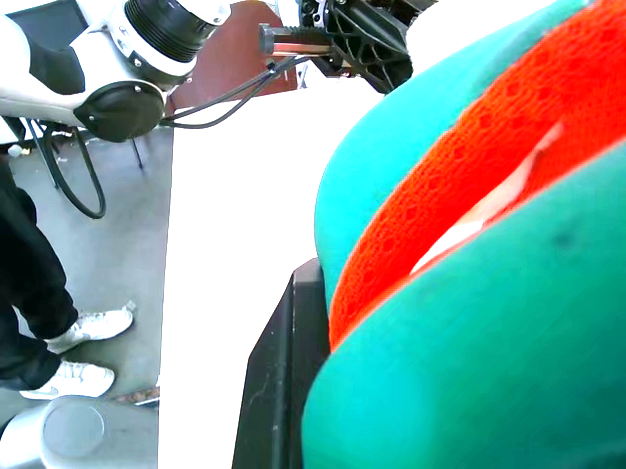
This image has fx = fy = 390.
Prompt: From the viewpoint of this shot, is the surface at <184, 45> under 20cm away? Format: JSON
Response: {"result": false}

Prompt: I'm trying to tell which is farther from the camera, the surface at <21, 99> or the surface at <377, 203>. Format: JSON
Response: {"result": "surface at <21, 99>"}

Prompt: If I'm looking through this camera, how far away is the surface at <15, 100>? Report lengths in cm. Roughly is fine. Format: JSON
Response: {"result_cm": 27}

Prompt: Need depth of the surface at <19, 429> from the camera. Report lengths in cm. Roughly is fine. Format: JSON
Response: {"result_cm": 36}

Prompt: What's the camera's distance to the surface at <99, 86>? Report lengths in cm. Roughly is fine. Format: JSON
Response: {"result_cm": 29}

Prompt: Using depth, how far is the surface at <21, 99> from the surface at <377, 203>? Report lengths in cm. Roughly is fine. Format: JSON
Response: {"result_cm": 31}

